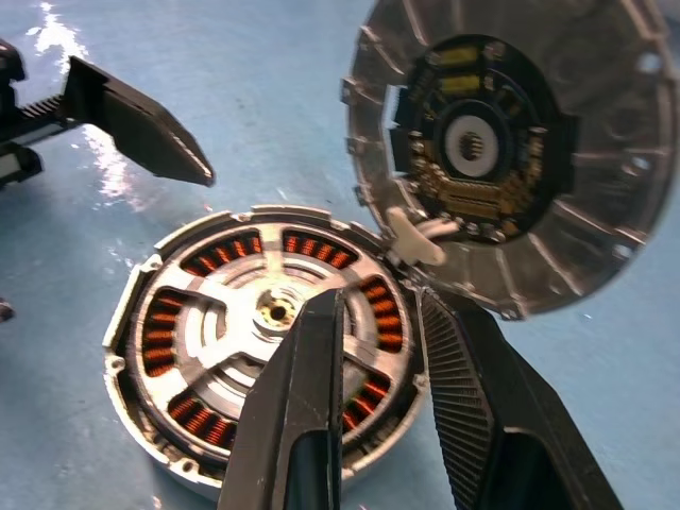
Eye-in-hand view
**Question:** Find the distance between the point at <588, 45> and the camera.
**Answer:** Roughly 8.1 centimeters.

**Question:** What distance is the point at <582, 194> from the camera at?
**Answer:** Roughly 9.1 centimeters.

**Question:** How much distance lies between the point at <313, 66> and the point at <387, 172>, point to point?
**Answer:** Roughly 21.4 centimeters.

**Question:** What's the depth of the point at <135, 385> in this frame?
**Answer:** Roughly 11.7 centimeters.

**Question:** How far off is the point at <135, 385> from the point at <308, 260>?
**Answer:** Roughly 6.8 centimeters.

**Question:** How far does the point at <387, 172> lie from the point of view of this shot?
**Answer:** Roughly 14.0 centimeters.

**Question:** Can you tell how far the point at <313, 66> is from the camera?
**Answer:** Roughly 31.7 centimeters.

